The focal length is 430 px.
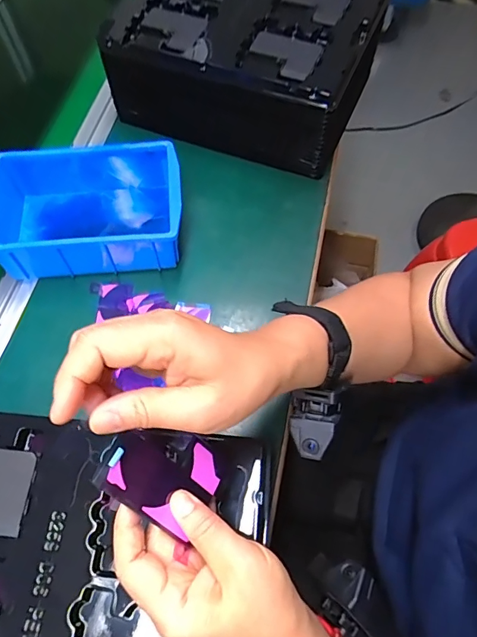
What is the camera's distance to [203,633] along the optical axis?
216mm

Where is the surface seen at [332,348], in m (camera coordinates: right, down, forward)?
(0.065, 0.022, 0.301)

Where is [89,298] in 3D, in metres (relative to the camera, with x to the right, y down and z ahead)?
(-0.159, -0.020, 0.459)

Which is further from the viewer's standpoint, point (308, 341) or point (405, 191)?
point (405, 191)

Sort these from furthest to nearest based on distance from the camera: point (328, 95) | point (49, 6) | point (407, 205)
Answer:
point (407, 205), point (49, 6), point (328, 95)

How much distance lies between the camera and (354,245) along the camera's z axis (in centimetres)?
102.1

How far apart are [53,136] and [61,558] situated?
1.05 m

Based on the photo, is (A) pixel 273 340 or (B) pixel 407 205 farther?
(B) pixel 407 205

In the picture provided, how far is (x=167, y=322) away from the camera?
0.728 feet

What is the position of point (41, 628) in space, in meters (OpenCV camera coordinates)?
(-0.130, 0.204, 0.268)

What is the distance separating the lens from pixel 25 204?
51.1 cm

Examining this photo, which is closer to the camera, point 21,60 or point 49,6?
point 49,6

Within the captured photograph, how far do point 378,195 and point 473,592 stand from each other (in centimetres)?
122.1

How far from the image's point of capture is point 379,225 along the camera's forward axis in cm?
145.9

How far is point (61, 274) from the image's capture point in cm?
47.0

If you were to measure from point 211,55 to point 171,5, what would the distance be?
0.396 feet

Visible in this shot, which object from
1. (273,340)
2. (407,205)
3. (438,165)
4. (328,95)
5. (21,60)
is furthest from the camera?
(407,205)

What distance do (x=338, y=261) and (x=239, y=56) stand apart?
683 millimetres

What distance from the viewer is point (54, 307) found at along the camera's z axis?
44.8cm

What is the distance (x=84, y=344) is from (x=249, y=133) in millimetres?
423

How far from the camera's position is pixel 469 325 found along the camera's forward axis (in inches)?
12.04

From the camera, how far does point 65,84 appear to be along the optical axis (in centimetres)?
95.9

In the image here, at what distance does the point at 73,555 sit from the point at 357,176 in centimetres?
119.1
